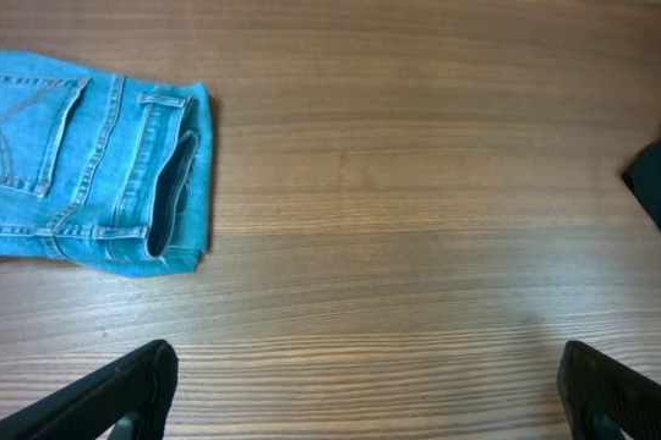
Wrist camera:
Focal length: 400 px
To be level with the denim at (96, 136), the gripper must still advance 0.336 m.
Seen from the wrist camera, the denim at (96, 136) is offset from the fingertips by 0.286 m left.
